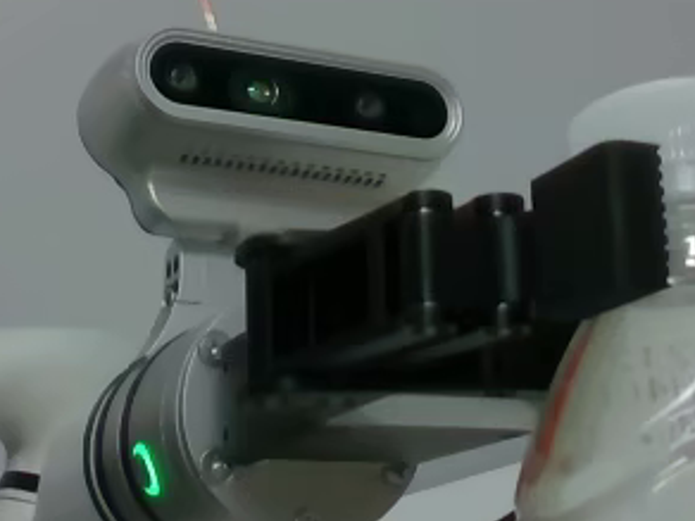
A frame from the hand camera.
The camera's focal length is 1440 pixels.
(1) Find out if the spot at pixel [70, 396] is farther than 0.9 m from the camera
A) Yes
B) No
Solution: B
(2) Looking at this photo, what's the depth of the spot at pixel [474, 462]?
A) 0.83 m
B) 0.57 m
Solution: A
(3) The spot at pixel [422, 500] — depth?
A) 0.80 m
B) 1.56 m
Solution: A
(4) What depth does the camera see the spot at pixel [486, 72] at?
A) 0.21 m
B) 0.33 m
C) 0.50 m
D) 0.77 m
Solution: D
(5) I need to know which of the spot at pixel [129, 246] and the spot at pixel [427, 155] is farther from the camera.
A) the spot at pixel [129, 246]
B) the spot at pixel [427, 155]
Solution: A
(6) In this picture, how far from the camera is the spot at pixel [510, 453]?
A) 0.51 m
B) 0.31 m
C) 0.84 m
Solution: C
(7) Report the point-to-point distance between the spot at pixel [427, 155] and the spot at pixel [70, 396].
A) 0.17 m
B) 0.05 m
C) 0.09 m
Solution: A
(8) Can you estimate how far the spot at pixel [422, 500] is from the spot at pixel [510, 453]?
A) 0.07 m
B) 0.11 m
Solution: A
